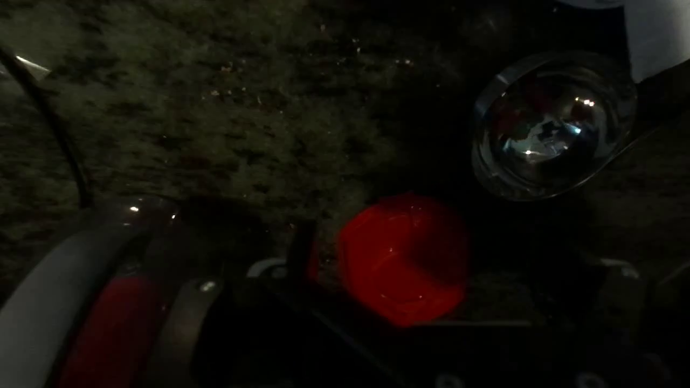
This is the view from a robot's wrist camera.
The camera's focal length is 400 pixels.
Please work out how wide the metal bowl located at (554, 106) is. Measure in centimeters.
Around 11.7cm, I'd say.
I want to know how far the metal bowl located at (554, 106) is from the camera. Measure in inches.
It's roughly 11.8in from the lens.
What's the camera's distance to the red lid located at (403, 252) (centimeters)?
Roughly 41.6cm.
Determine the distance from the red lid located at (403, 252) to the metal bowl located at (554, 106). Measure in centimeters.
Close to 19.8cm.
